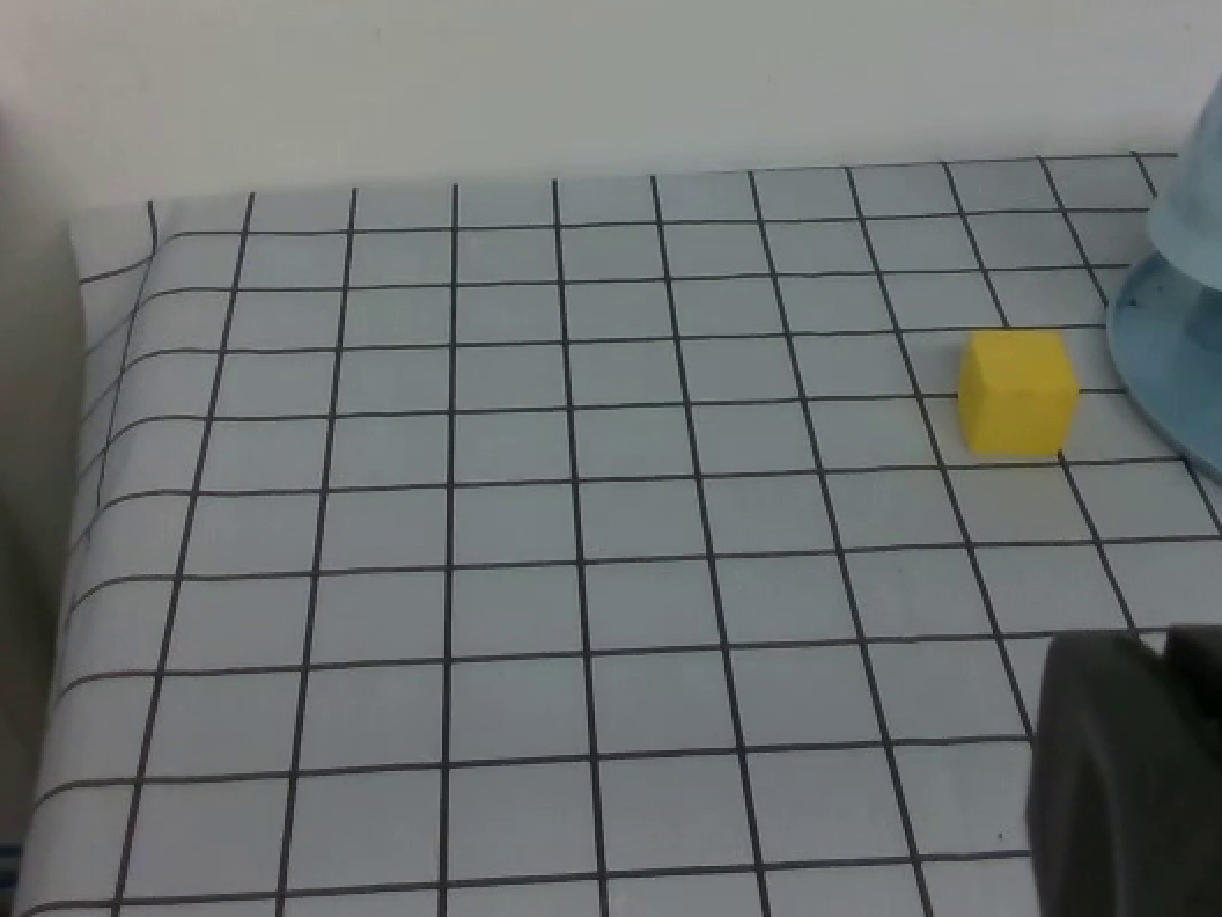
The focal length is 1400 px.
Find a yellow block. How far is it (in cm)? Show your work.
Location: (1017, 383)
Endpoints: (1018, 332), (1018, 455)
Span in the image = 455 - 332 = 123 px
Actual span: about 5.0 cm
Distance = focal length * actual span / span in the image = 1400 * 5.0 / 123 = 56.9 cm
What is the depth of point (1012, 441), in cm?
56.9
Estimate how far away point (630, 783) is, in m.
0.46
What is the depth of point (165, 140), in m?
0.66
